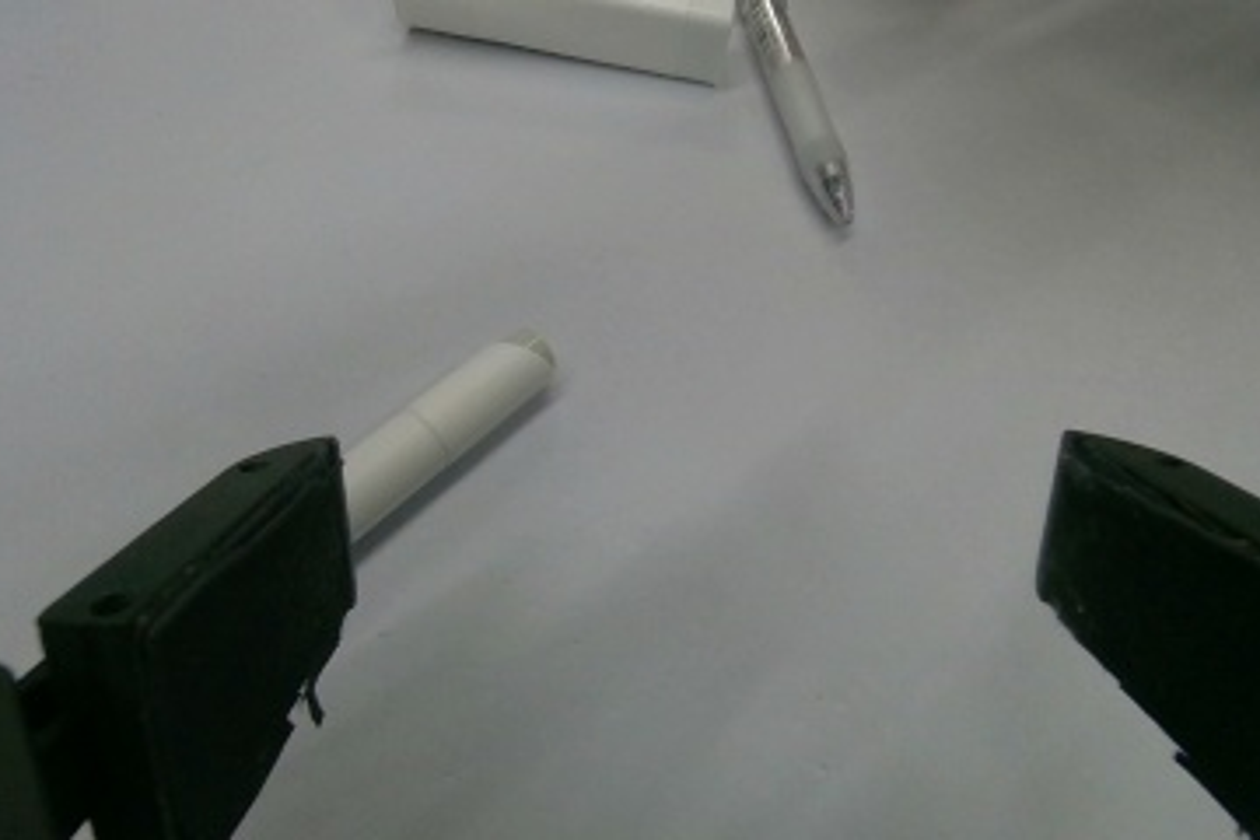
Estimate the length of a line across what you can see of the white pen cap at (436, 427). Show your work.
True size ≈ 1.2 cm
Opposite edges: (416, 401), (460, 456)
Size in the image = √((460 − 416)² + (456 − 401)²) = 70 px
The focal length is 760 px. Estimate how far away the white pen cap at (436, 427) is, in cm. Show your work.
Distance from the camera = focal length × true size ÷ size in the image = 760 × 1.2 ÷ 70 = 13.0 cm
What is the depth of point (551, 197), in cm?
18.0
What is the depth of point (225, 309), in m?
0.154
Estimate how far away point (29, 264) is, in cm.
15.6
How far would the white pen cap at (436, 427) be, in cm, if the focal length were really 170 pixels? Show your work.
Distance from the camera = focal length × true size ÷ size in the image = 170 × 1.2 ÷ 70 = 2.9 cm
